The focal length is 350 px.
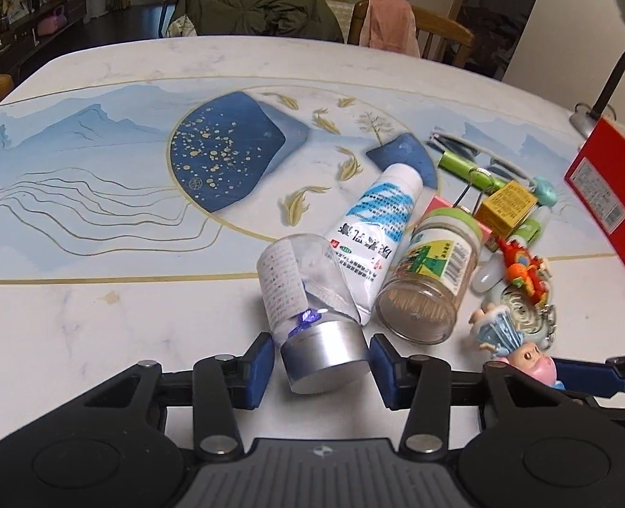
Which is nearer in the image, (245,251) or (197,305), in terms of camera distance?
(197,305)

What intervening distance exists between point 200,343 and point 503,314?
165mm

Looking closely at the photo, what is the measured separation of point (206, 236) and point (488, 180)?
25.6cm

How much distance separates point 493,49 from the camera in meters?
2.75

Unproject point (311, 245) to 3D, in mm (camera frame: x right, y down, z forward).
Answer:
(-1, -4, 162)

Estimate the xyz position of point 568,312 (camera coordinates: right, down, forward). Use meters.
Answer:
(0.210, 0.048, 0.229)

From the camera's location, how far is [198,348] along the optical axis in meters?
0.17

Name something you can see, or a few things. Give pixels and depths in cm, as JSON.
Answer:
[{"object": "figurine", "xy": [513, 339], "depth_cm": 16.6}, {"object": "silver cap", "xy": [321, 357], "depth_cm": 13.0}, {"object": "table", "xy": [91, 320], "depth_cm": 17.0}]

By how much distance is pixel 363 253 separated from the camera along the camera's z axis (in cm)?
20.8

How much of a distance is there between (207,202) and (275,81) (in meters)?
0.22

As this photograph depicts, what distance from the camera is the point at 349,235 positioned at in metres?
0.21

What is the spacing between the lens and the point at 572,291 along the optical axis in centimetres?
24.5

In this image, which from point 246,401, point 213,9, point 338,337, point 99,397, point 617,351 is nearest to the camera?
point 99,397

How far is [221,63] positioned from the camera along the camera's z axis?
404 millimetres

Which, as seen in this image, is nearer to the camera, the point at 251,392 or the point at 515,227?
the point at 251,392

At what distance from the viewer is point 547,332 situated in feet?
0.64

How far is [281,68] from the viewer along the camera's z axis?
417 millimetres

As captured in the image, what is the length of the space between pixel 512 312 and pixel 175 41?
0.57m
